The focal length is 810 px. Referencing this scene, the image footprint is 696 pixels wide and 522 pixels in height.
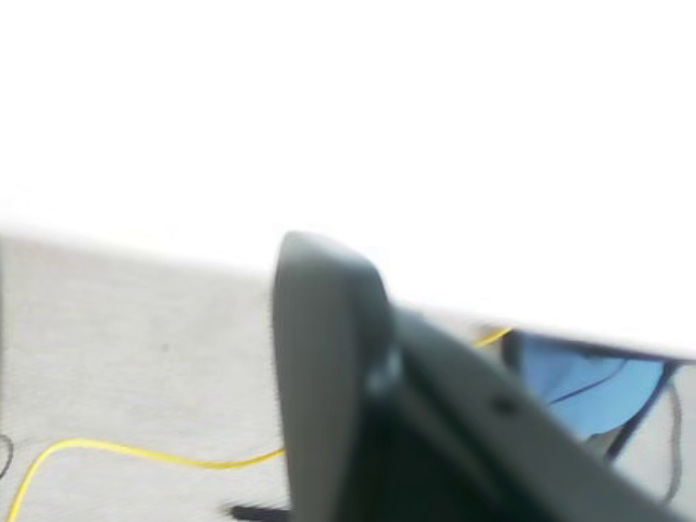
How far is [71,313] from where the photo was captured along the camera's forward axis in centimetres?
84.6

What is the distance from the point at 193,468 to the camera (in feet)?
2.960

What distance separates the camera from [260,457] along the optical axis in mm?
940

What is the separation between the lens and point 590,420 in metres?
1.082

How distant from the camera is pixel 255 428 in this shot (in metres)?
0.938

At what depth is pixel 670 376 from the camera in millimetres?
1165

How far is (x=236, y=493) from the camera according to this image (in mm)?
925

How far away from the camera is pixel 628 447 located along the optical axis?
3.822ft

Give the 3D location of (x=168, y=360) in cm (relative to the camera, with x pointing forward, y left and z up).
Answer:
(89.4, 20.2, -11.2)

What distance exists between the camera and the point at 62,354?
0.839 m
